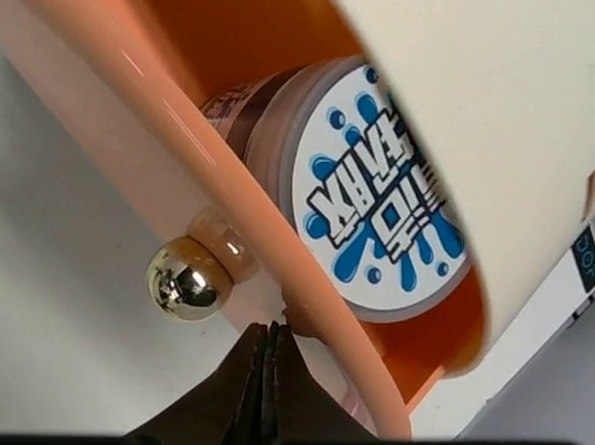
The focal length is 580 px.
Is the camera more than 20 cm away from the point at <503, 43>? No.
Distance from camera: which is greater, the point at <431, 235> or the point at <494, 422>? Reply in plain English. Looks like the point at <494, 422>.
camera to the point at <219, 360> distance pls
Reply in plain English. 38.7 cm.
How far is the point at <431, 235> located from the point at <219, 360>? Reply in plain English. I'd say 26.5 cm.
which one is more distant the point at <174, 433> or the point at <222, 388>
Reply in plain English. The point at <222, 388>.
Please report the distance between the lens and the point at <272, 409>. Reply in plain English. Looks like 8.8 cm.
